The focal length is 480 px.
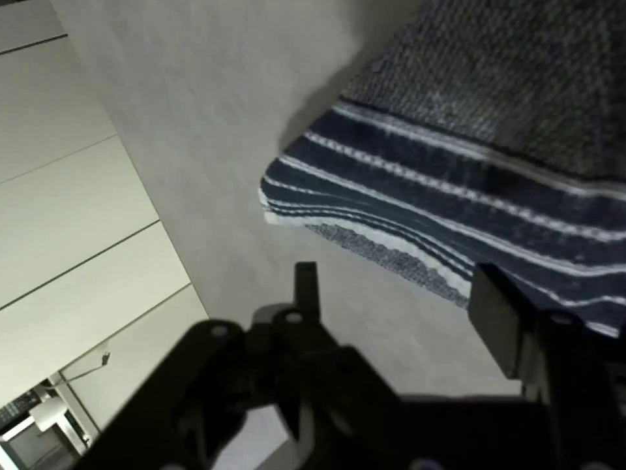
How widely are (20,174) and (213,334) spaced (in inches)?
69.30

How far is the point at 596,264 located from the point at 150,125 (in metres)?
0.444

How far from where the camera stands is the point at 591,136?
189 mm

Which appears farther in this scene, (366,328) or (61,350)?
(61,350)

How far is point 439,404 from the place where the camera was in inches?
3.79

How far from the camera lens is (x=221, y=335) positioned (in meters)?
0.114

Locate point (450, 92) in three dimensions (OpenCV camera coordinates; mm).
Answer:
(64, -66, 222)

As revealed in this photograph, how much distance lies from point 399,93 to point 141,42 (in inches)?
11.79

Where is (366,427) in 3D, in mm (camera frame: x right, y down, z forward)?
(9, 32, 79)

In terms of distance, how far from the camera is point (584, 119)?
19.1cm

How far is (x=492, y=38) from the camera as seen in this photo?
207mm

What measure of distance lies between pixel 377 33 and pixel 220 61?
0.154 meters

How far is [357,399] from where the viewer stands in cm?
8.7

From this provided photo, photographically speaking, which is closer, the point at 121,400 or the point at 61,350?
the point at 61,350

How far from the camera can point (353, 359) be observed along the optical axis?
0.099 m

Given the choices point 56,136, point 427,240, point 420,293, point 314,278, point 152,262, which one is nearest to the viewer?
point 314,278

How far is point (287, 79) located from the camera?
32.4cm

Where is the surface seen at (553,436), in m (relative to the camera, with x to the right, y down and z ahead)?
(0.040, 0.034, 0.080)

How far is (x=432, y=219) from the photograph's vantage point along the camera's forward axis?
250mm

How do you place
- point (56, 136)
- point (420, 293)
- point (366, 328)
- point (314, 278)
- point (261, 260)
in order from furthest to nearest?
point (56, 136), point (261, 260), point (366, 328), point (420, 293), point (314, 278)

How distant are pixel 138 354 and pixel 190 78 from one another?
1.878m

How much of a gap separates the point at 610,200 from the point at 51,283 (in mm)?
1804

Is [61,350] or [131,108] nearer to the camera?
[131,108]
